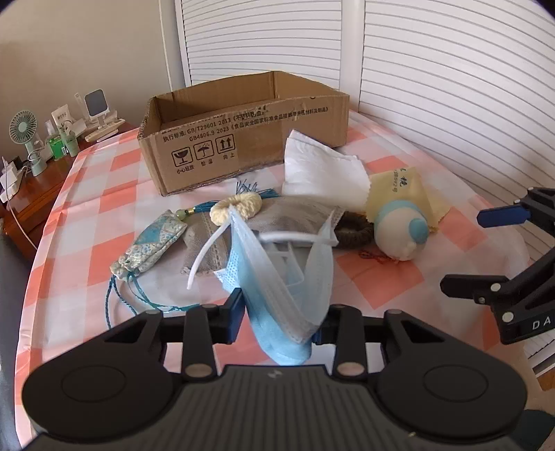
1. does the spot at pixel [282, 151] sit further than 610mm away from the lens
nope
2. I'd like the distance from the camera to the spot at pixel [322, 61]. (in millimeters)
512mm
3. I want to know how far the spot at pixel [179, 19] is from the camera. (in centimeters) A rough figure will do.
71cm
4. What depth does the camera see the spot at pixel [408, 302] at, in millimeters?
169mm
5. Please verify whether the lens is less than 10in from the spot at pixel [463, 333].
yep
